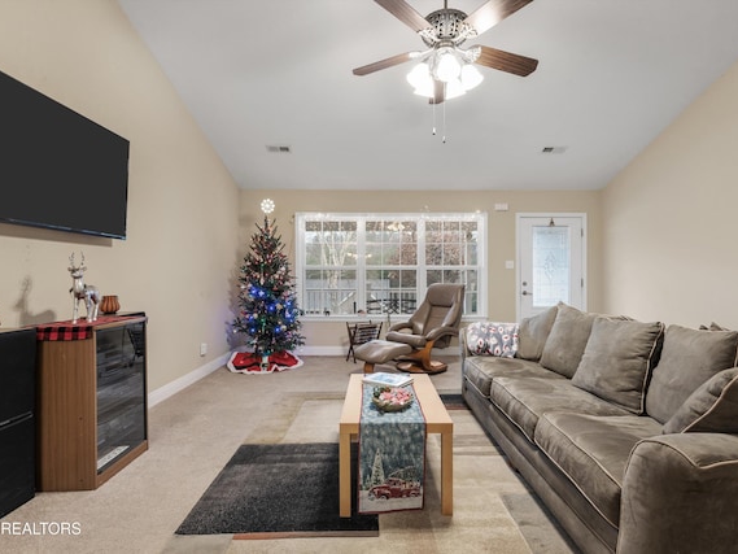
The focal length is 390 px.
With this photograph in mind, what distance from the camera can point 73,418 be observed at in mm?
2056

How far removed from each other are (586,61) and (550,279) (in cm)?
301

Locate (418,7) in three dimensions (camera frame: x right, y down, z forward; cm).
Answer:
(37, -204, 291)

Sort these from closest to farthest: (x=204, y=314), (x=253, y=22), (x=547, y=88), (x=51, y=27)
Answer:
1. (x=51, y=27)
2. (x=253, y=22)
3. (x=547, y=88)
4. (x=204, y=314)

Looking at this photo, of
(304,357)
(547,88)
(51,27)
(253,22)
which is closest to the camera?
(51,27)

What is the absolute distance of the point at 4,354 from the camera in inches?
72.6

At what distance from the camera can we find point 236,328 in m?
4.91

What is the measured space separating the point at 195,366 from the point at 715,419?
421cm

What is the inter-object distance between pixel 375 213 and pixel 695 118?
371 centimetres

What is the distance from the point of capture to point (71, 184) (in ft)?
8.09

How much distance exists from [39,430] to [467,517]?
2206mm

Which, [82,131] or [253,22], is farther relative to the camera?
[253,22]

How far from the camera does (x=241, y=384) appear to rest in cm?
404

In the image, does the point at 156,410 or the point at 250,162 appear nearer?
the point at 156,410

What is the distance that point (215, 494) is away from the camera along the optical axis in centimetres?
198

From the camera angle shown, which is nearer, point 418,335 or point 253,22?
point 253,22

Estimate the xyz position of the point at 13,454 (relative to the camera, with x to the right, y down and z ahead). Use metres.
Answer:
(-1.70, 0.85, 1.89)

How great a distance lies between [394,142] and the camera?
14.9ft

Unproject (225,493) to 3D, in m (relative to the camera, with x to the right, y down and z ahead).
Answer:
(-0.73, 1.10, 1.98)

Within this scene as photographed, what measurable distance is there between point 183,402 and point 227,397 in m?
0.36

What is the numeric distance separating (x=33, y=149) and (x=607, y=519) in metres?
3.19

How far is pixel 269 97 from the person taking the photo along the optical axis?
3867 millimetres

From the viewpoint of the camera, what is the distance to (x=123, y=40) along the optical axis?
3082 mm
